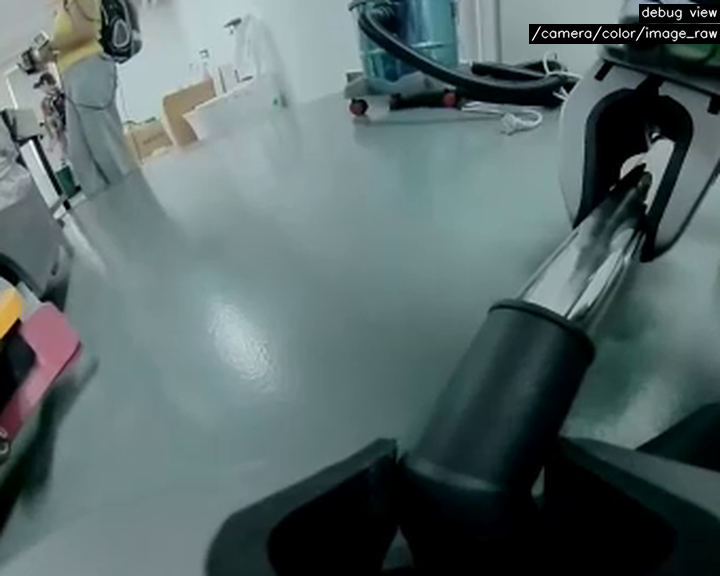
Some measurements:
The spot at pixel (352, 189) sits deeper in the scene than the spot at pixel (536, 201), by 6.0 in.
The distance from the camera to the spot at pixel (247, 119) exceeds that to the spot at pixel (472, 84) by 73.2 in.
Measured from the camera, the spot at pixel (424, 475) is 3.1 in away.
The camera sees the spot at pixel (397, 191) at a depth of 16.6 in.
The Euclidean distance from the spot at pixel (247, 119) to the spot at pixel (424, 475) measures 113.5 in.
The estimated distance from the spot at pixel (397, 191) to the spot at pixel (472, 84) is 15.5 in.
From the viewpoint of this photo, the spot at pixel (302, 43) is 75.1 in away.
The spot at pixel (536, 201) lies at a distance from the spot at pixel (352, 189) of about 10.3 in.
